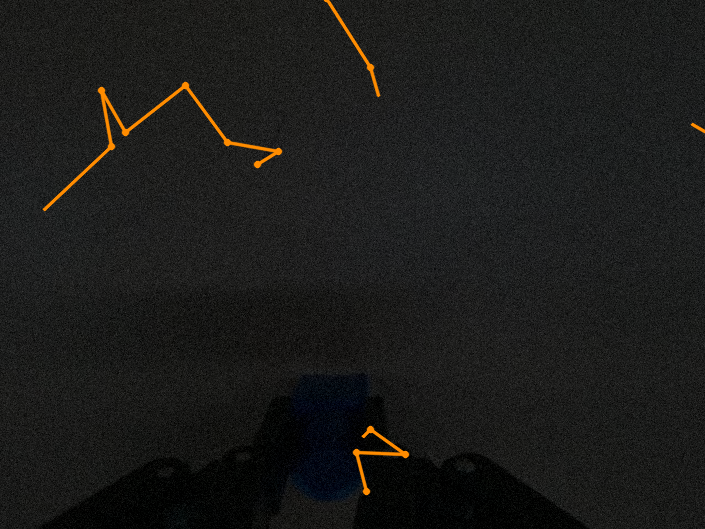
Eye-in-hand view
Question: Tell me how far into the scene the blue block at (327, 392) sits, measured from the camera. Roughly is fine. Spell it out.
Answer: six inches

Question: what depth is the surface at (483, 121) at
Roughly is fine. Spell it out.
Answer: seven inches

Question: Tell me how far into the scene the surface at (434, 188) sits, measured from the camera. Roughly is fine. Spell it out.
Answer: seven inches

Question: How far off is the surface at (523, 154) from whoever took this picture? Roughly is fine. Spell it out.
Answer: seven inches

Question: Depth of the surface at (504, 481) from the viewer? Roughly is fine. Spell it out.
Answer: four inches

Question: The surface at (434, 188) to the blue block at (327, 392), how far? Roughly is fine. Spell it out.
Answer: four inches

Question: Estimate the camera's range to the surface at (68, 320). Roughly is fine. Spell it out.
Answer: seven inches

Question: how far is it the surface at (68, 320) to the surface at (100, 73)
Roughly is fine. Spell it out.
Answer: four inches

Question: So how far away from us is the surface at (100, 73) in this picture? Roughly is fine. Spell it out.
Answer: seven inches

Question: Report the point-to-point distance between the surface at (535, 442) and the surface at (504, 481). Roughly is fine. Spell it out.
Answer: four inches

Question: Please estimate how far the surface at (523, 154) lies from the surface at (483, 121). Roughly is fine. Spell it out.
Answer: one inch

